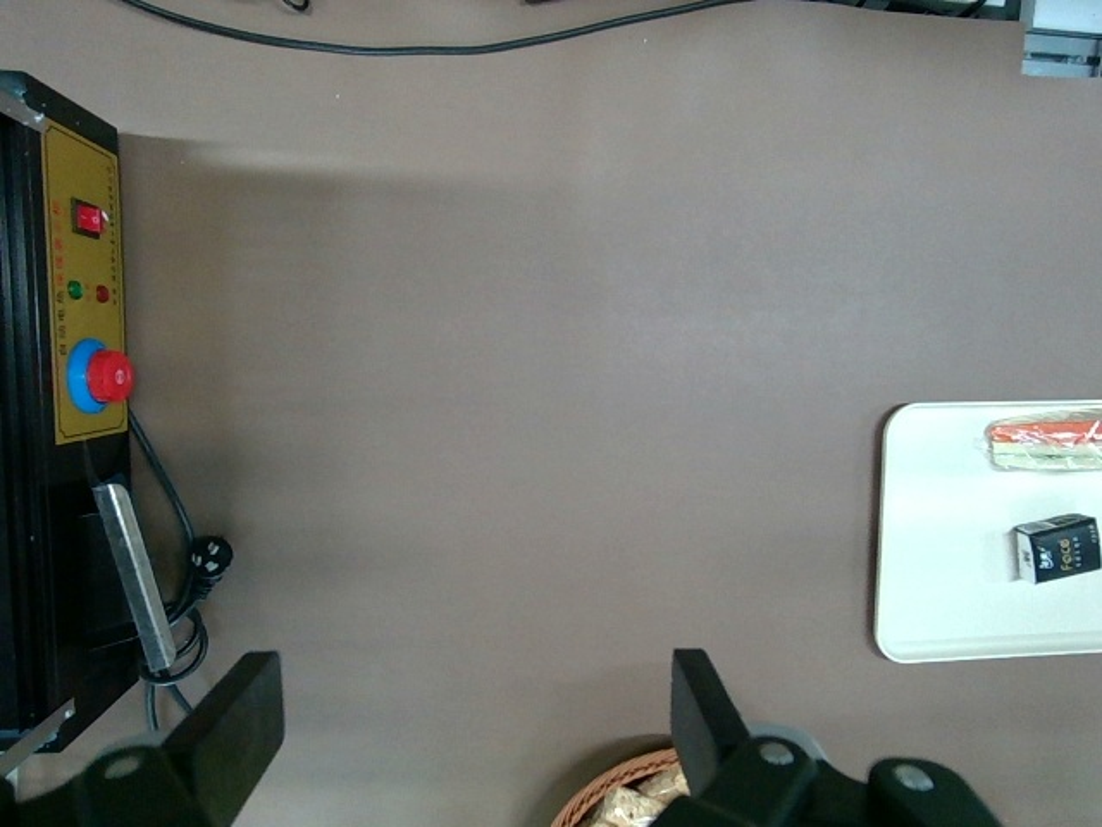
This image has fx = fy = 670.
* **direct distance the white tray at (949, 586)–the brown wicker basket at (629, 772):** 36 cm.
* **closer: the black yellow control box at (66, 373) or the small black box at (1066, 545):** The black yellow control box.
